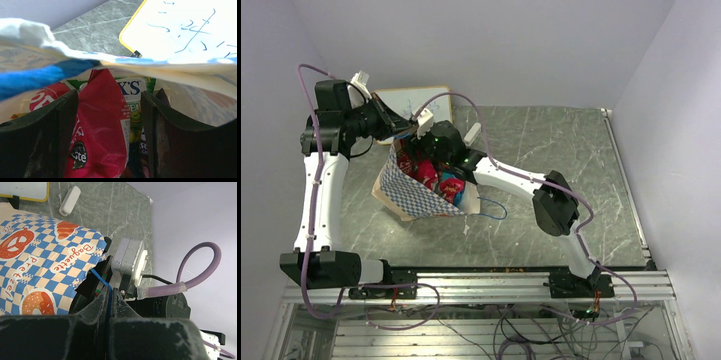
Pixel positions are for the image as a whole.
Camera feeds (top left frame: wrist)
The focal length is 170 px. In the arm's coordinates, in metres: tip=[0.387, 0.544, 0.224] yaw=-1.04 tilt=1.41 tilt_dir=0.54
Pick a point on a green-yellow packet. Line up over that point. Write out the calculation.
Green-yellow packet: pixel (137, 95)
Going straight down, the gripper lands at: (118, 136)
Error right in the image ≈ 0.030 m
Error up in the image ≈ 0.036 m
Image right, in the arm's axes = (cos(yaw), sin(yaw)) = (cos(-1.04), sin(-1.04)) = (0.506, -0.862)
Image up, in the arm's axes = (-sin(yaw), cos(yaw)) = (0.862, 0.506)
Move = error right × image right + error up × image up = 0.030 × (0.506, -0.862) + 0.036 × (0.862, 0.506) = (0.046, -0.008) m
Target = tip + move = (0.387, 0.544) + (0.046, -0.008) = (0.433, 0.536) m
Distance to move = √(0.046² + (-0.008)²) = 0.047 m
Lined up before the move (within 0.02 m)? 0.047 ≥ 0.02, so no
